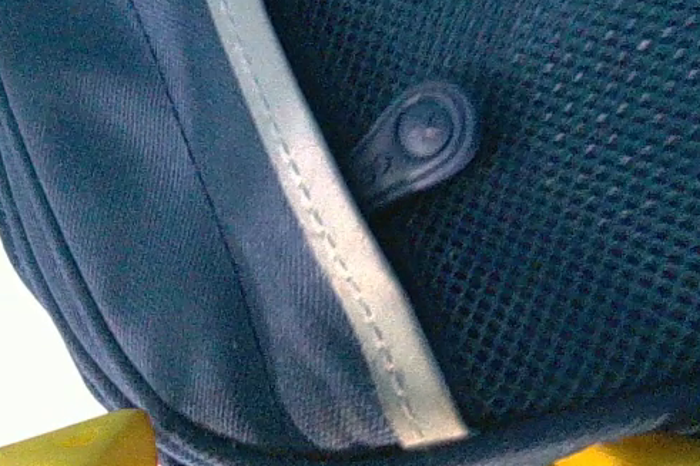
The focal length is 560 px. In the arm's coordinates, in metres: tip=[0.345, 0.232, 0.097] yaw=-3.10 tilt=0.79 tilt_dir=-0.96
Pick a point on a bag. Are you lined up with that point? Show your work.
Bag: at (389, 183)
Where the gripper would land, going straight down: (348, 438)
Error right in the picture ≈ 0.014 m
Error up in the picture ≈ 0.039 m
Picture right, in the arm's axes = (cos(yaw), sin(yaw)) = (cos(-3.10), sin(-3.10)) = (-0.999, -0.042)
Picture up, in the arm's axes = (-sin(yaw), cos(yaw)) = (0.042, -0.999)
Move = error right · picture right + error up · picture up = 0.014 · (-0.999, -0.042) + 0.039 · (0.042, -0.999) = (-0.012, -0.040) m
New position = tip + move = (0.345, 0.232) + (-0.012, -0.040) = (0.333, 0.192) m
Distance to move = √((-0.012)² + (-0.040)²) = 0.042 m
Lined up (within 0.02 m)? 0.042 ≥ 0.02, so no
